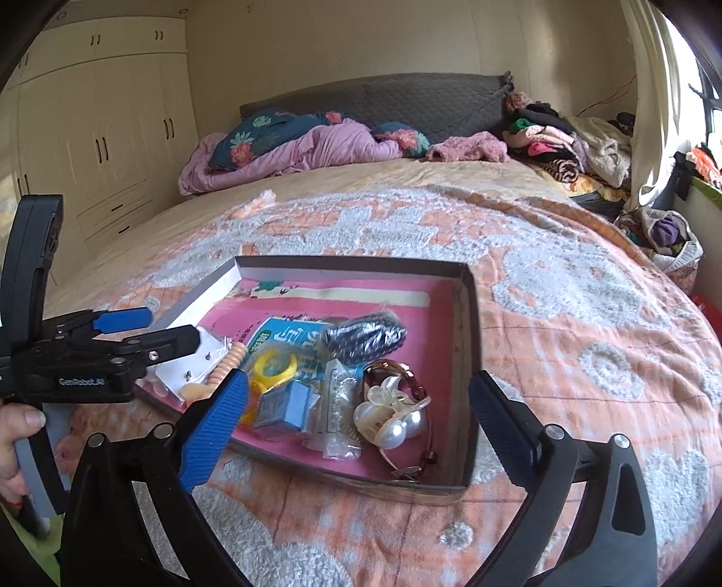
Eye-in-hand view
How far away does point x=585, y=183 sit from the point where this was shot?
About 99.0 cm
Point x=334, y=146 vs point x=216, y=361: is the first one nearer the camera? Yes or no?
No
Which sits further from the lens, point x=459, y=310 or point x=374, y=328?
Point x=459, y=310
